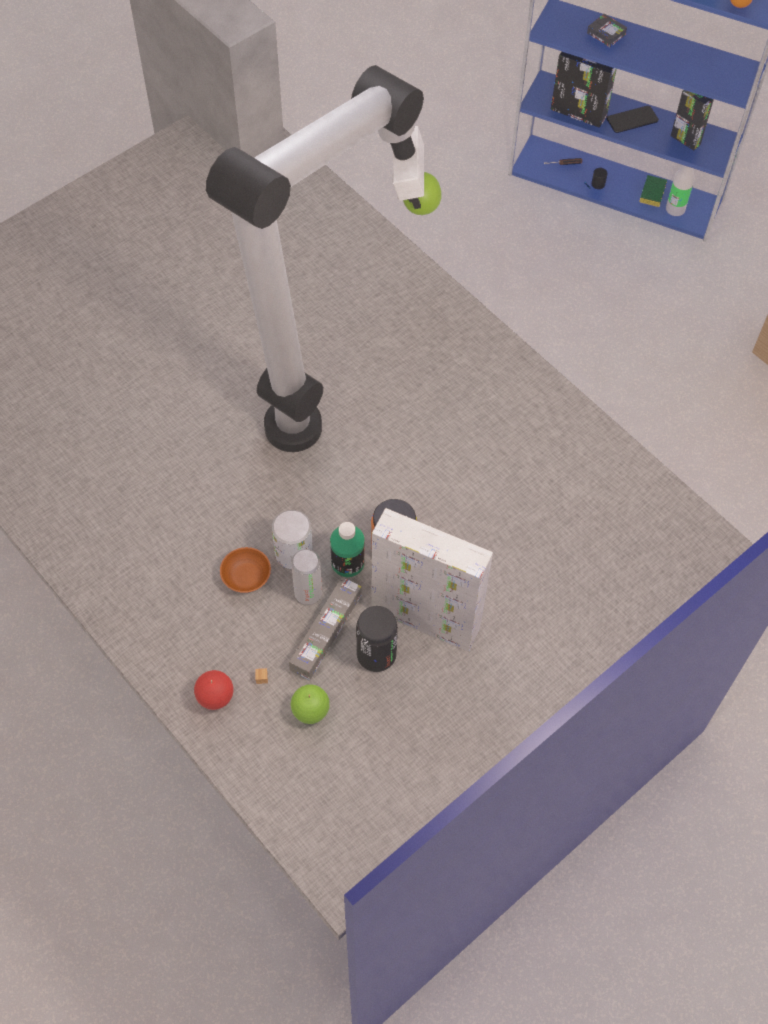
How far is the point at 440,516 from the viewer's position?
267.1 centimetres

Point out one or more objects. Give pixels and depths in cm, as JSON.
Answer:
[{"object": "bowl", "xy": [245, 569], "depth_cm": 260.4}]

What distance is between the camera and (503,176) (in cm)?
426.2

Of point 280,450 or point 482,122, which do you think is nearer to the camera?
point 280,450

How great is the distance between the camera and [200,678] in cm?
243.3

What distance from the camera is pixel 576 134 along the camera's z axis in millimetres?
4356

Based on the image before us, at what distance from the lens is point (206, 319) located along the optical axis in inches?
114.51

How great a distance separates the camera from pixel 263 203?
2.067m

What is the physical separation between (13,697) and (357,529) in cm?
128.7

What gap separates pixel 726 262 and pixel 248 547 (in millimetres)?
2149

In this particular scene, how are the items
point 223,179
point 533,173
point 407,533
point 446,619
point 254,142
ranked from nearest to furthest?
point 223,179 → point 407,533 → point 446,619 → point 254,142 → point 533,173

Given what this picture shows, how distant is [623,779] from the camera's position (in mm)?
2930

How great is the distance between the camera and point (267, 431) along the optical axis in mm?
2728

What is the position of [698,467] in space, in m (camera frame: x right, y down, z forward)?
(0.871, -0.123, 3.731)

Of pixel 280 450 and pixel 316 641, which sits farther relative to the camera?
pixel 280 450

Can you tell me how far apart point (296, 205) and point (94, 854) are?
1586 mm

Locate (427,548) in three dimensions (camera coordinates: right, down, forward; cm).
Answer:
(7.4, 6.2, 228.9)

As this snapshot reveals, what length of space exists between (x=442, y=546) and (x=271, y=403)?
21.51 inches
